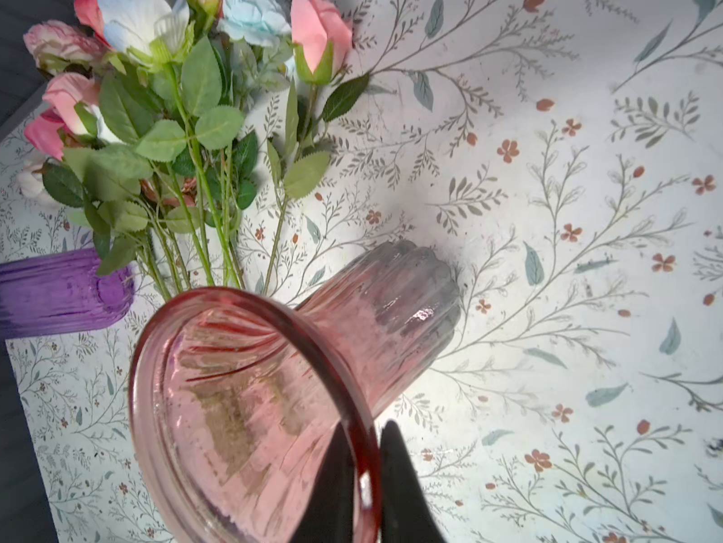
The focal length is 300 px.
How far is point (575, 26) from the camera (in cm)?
22.8
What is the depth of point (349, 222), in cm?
30.8
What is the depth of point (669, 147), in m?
0.215
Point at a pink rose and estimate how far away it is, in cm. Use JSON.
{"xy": [319, 25], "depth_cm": 25.3}
